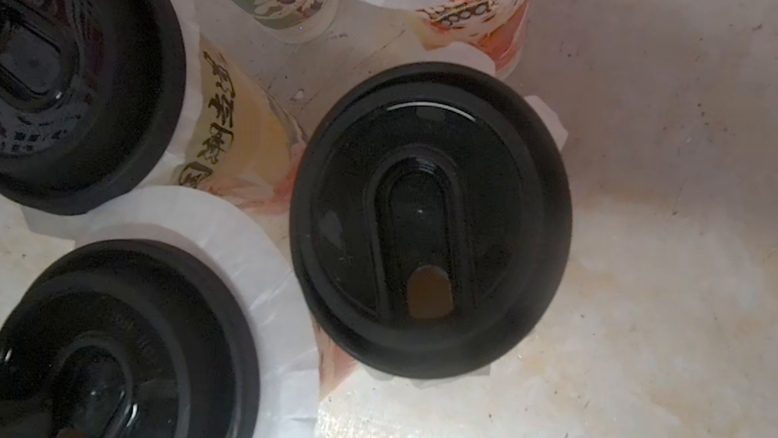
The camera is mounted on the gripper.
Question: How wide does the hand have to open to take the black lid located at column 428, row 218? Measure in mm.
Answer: 82 millimeters

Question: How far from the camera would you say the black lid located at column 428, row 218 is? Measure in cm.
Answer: 15.1 centimeters

